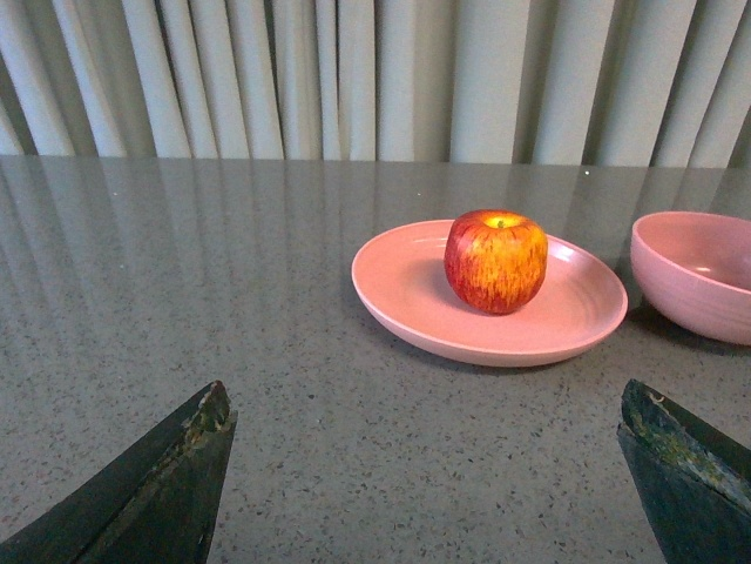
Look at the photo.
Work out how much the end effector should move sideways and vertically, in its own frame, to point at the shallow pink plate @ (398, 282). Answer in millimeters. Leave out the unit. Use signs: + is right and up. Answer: 10, -112
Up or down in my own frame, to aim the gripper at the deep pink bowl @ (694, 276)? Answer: down
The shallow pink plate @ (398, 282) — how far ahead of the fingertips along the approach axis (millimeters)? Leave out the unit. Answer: 246
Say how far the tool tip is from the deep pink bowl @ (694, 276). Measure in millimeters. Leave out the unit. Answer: 249
